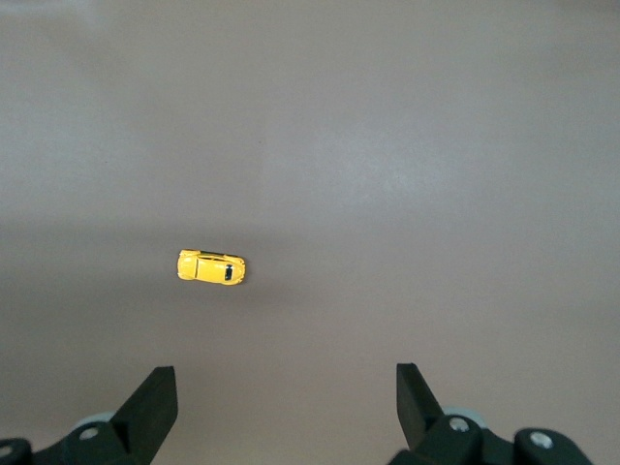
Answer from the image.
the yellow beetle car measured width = 45 millimeters.
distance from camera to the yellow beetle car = 567 millimeters.
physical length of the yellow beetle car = 103 millimeters.
